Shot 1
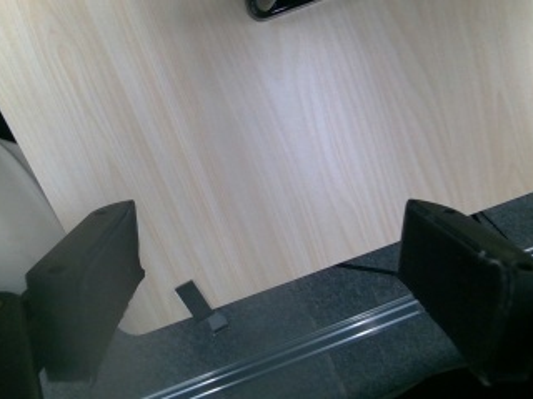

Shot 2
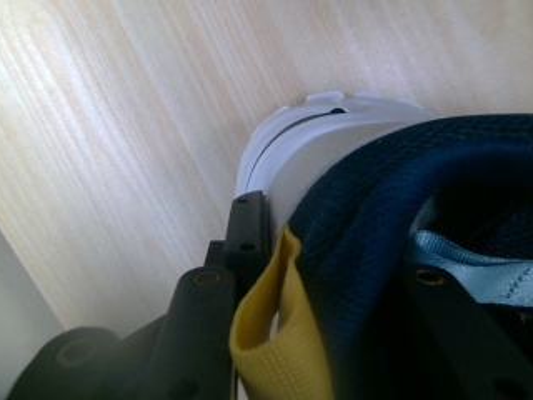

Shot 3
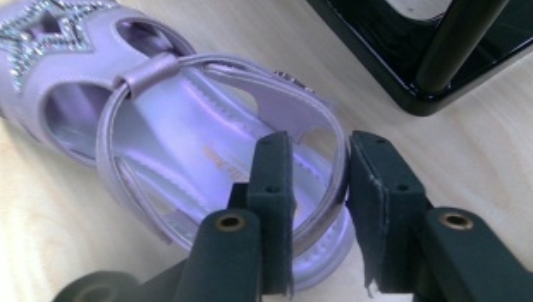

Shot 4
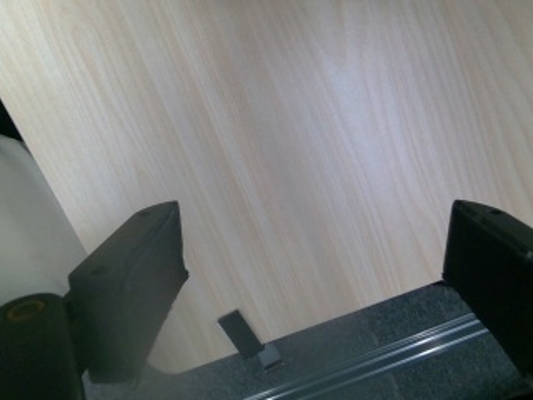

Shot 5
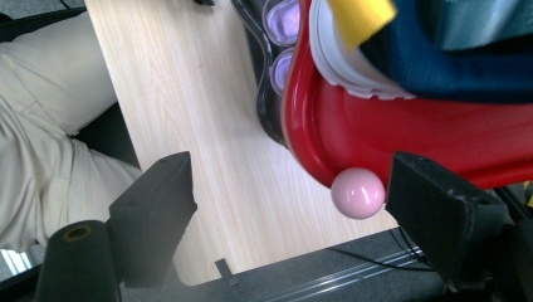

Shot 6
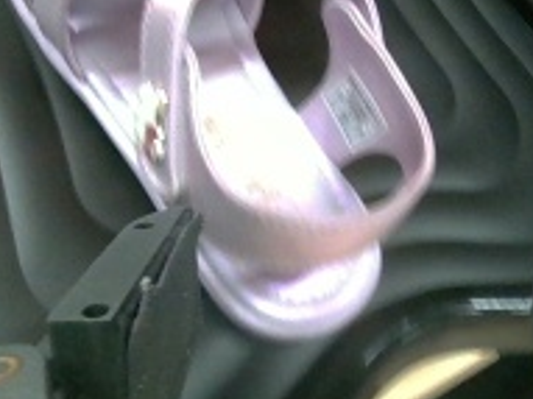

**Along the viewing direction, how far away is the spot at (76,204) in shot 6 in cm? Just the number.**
18.0

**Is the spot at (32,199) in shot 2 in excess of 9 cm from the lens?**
yep

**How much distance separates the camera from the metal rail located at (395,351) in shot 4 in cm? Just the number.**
108.8

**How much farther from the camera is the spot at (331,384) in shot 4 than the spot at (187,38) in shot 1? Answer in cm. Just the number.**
82.1

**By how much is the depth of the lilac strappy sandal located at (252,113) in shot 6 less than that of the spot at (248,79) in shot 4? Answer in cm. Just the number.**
7.4

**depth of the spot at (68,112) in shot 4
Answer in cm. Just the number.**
27.1

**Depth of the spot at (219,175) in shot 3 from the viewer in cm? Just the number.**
13.4

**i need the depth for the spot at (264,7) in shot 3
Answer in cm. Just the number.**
20.2

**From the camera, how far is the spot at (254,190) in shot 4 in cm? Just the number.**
28.3

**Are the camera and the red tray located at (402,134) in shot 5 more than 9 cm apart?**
yep

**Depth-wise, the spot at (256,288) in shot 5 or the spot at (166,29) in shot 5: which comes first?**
spot at (166,29) in shot 5

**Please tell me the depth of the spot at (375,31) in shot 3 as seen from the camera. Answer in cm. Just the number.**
17.8

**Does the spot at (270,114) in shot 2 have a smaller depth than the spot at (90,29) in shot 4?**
yep

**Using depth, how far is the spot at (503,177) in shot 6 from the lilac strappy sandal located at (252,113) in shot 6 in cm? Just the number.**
9.7

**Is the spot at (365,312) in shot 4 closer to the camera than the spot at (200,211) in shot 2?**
nope

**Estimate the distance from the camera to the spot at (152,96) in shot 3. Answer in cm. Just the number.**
12.8

